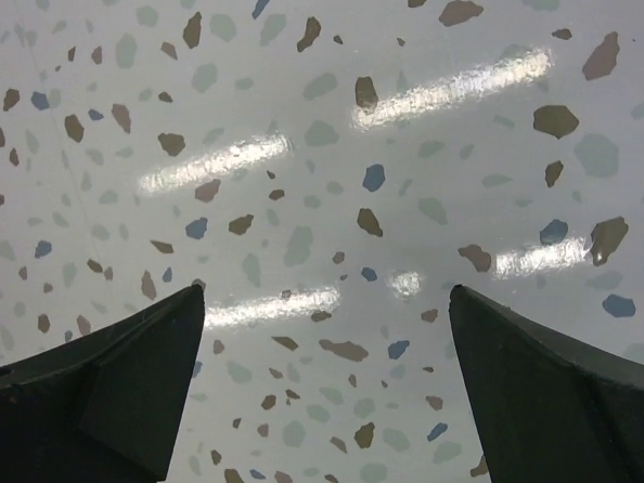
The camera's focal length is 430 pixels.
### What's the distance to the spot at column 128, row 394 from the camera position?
0.095 metres

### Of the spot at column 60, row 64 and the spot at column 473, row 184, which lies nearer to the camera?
The spot at column 473, row 184

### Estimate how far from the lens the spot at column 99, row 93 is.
0.283 metres

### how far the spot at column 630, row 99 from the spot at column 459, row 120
0.080 metres

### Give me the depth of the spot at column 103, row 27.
0.273 metres

